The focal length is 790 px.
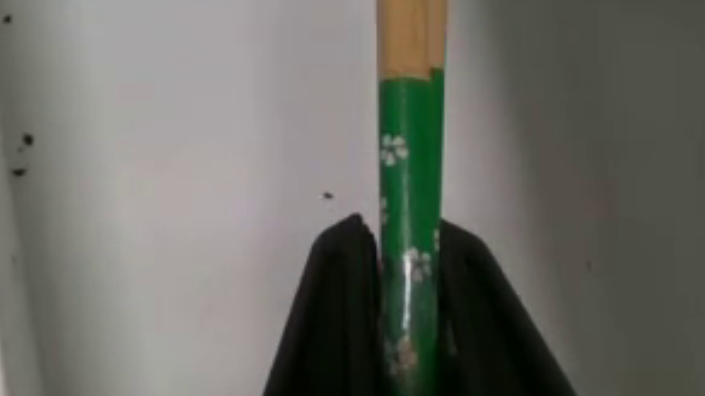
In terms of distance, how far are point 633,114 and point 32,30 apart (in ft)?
0.79

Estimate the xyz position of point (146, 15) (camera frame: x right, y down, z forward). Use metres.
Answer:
(-0.078, -0.068, 0.302)

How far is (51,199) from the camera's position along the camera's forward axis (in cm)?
27.8

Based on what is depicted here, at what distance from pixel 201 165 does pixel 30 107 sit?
6.3cm

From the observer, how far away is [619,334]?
1.066ft

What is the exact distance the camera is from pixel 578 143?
335 millimetres

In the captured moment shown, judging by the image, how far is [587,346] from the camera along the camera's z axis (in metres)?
0.32

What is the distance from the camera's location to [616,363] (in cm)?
32.3

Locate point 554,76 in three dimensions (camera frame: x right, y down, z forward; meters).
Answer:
(0.085, -0.051, 0.338)

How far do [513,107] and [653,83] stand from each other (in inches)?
2.48

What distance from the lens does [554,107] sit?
0.34 m

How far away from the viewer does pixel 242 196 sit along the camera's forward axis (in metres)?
0.29

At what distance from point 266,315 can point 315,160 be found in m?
0.06

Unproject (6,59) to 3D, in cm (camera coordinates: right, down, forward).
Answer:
(-12.4, -4.9, 28.4)

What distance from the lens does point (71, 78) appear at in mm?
290

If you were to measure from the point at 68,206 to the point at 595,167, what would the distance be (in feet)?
0.69

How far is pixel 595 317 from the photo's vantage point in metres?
0.32

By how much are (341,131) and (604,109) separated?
0.379ft
